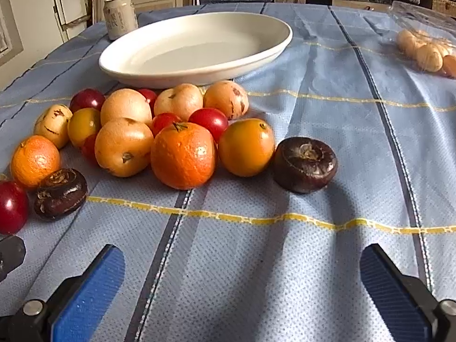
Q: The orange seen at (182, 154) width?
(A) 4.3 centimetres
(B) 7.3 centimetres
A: A
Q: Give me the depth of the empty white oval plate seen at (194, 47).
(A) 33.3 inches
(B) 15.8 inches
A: B
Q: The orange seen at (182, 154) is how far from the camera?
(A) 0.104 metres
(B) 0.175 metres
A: B
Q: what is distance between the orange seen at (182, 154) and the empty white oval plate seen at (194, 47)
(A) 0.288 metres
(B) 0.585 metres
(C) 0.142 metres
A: A
